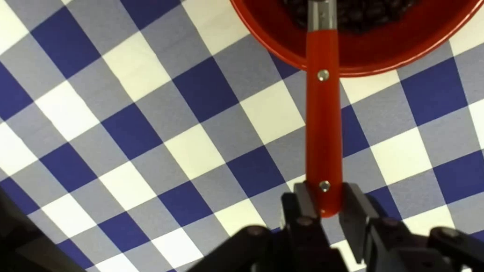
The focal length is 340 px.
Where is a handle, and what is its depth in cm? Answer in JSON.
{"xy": [323, 104], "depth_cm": 16.2}
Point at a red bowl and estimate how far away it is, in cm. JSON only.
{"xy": [379, 50], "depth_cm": 22.6}
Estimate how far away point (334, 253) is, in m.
0.102
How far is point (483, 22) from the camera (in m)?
0.246
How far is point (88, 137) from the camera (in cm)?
31.8
